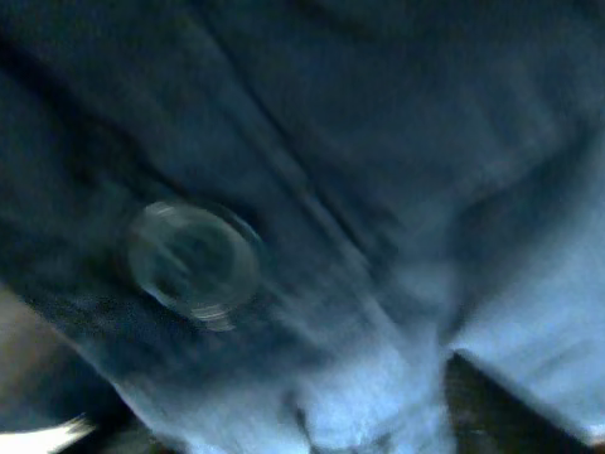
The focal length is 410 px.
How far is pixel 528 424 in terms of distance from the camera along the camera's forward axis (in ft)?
0.193

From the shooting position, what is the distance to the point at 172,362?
0.083 metres

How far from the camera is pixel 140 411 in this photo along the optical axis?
6.7 centimetres

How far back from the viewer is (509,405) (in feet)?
0.210
